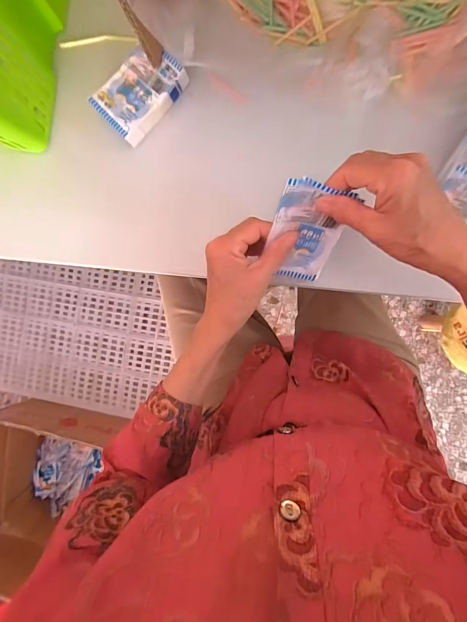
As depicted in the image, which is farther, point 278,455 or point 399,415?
point 399,415

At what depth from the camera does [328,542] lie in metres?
0.21

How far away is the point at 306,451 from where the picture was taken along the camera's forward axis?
266 mm

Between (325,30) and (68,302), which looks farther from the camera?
(68,302)

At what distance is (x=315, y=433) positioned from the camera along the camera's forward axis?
29.5cm

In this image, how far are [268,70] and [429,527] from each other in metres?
0.46

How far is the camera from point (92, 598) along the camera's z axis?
0.19 metres

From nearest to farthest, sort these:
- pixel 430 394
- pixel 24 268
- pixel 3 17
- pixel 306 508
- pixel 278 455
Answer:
pixel 306 508 < pixel 278 455 < pixel 3 17 < pixel 24 268 < pixel 430 394

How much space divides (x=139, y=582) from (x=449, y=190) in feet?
1.41

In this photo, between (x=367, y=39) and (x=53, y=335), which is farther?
(x=53, y=335)

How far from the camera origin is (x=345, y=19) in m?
0.35

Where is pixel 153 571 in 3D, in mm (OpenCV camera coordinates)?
(-52, 170, 207)

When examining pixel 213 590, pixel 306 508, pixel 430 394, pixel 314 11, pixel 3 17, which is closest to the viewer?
pixel 213 590

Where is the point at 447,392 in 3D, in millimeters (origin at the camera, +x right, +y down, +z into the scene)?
(663, 254, 987)

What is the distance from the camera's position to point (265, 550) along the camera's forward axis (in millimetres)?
208

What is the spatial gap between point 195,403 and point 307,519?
0.15 meters

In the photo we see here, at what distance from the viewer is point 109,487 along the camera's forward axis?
11.97 inches

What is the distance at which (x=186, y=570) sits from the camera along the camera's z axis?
20.7 centimetres

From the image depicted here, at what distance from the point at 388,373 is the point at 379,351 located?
3.7 cm

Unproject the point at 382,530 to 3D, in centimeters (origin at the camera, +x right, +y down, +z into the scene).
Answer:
(9.8, 14.4, 20.9)

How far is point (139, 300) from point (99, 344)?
0.479 feet

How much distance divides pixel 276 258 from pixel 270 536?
0.22 meters

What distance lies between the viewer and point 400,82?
356 mm
